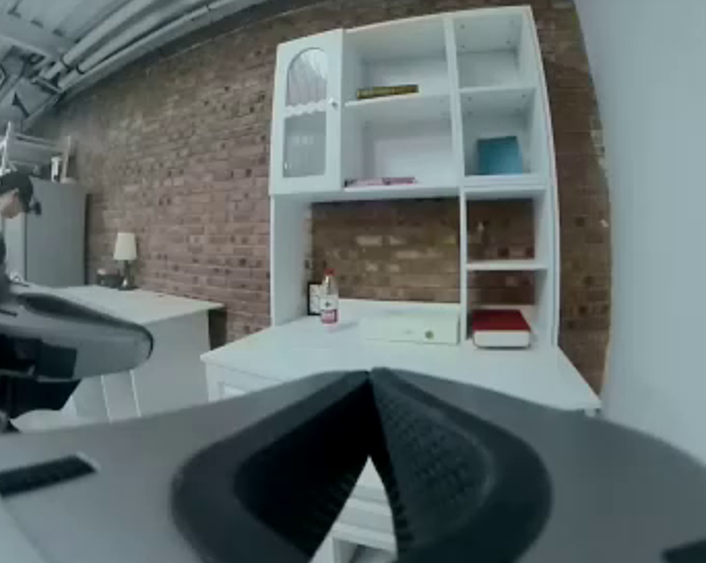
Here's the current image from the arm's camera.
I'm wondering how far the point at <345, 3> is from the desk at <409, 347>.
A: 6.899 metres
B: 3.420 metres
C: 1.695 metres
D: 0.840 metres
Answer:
C
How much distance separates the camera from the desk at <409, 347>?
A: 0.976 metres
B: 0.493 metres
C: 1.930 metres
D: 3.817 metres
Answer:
A
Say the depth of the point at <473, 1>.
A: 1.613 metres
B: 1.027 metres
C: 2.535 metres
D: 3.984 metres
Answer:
B
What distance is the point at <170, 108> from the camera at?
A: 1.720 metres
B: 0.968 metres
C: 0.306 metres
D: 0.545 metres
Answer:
A
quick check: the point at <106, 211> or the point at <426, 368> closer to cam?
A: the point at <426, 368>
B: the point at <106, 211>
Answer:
A
